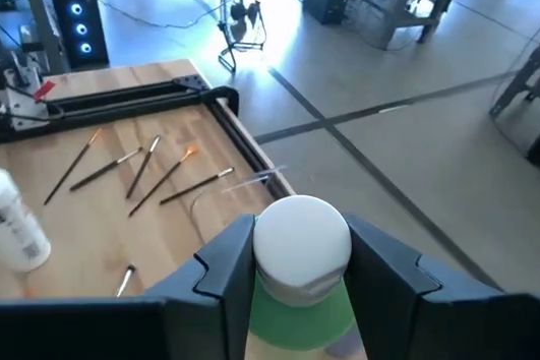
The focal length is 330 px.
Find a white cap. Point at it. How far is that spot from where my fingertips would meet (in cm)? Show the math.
Where the fingertips would meet: pixel (303, 230), depth ~ 10.9 cm
White cap: pixel (302, 237), depth ~ 9.0 cm
Ahead = object depth - fingertip depth = 9.0 - 10.9 = -1.9 cm
Right of the fingertips ~ -0.2 cm
Down from the fingertips ~ -0.1 cm
Distance = sqrt(ahead**2 + right**2 + down**2) = sqrt((-1.9)**2 + (-0.2)**2 + (-0.1)**2) = 1.9 cm
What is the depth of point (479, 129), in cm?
239.0
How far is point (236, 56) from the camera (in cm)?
257.9
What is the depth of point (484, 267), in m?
1.561
